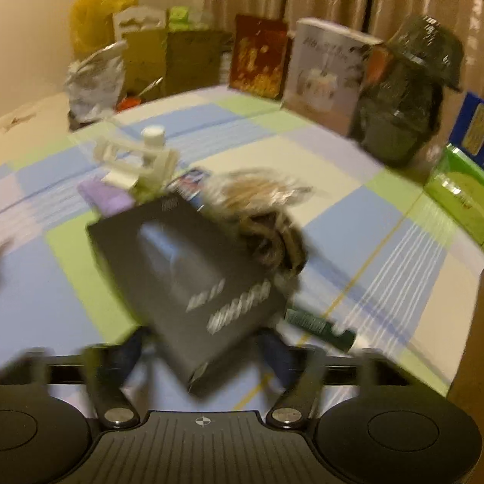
Choose farther or closer: relative to the camera, which way must the black box seen at (174, 266) move to reach the cardboard box seen at (329, 54)?
A) farther
B) closer
A
Which way along the image's horizontal axis does the black box seen at (174, 266) need to go to meet the cardboard box seen at (329, 54)? Choose left or right.
A) left
B) right
B
To head to the cardboard box seen at (329, 54), should the black box seen at (174, 266) move down or up in the image?
A) down
B) up
B
Would you say the black box seen at (174, 266) is narrower than 3 centimetres?
A) Yes
B) No
B
